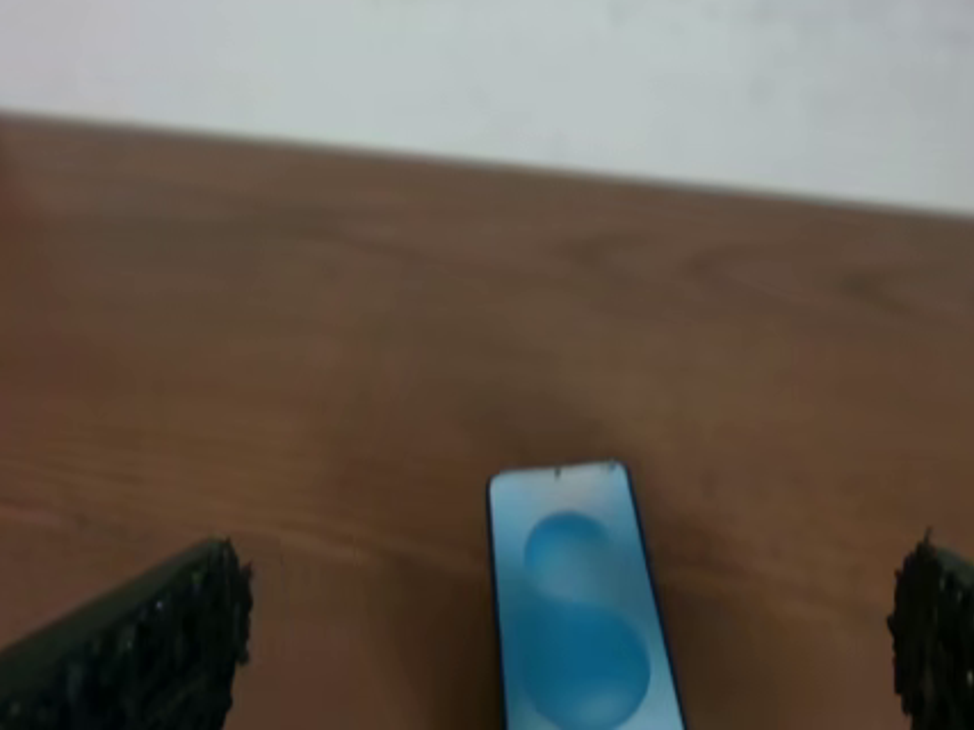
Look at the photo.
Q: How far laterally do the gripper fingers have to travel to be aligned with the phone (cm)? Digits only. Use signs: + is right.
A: +0.3
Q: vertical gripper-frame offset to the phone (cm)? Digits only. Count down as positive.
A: +19.9
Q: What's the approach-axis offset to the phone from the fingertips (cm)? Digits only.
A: 15.5
